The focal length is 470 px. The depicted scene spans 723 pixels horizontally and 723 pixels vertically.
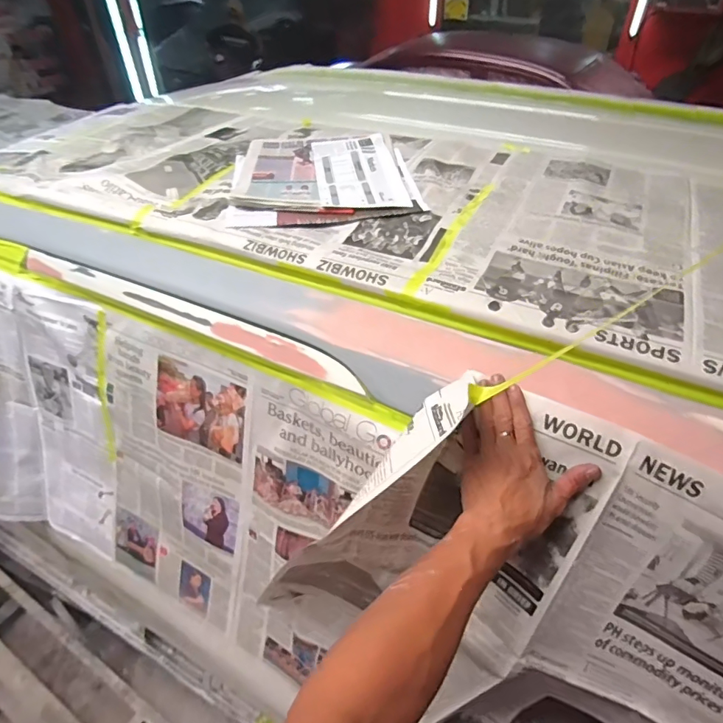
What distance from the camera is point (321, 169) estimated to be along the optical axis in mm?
883

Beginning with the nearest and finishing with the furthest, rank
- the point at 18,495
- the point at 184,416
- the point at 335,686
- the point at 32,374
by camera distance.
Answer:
1. the point at 335,686
2. the point at 184,416
3. the point at 32,374
4. the point at 18,495

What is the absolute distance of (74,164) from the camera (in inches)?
38.68

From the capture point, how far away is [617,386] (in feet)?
1.665

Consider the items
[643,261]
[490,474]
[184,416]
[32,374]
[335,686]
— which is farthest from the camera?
[32,374]

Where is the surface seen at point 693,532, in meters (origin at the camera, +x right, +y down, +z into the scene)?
(0.333, 0.171, 0.466)

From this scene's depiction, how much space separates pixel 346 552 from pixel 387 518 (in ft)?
0.199

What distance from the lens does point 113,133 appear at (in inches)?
44.99

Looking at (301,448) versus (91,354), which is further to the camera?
(91,354)

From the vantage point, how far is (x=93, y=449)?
37.01 inches

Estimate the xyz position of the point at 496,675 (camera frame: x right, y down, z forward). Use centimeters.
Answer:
(15.8, 36.7, 54.8)

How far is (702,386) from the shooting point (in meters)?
0.483

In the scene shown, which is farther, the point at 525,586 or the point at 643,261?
the point at 643,261

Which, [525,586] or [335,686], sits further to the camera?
[525,586]

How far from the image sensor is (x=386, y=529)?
554 mm

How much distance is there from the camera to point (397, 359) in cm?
57.3

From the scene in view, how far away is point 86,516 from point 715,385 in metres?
1.146

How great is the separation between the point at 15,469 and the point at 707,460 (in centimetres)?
127.1

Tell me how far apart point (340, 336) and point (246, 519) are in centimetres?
37.6

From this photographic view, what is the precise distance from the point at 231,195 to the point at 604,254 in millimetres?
590

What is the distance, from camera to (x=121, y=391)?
809 millimetres

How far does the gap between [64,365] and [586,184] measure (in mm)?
997

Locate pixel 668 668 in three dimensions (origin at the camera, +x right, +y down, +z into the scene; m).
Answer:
(0.336, 0.336, 0.511)
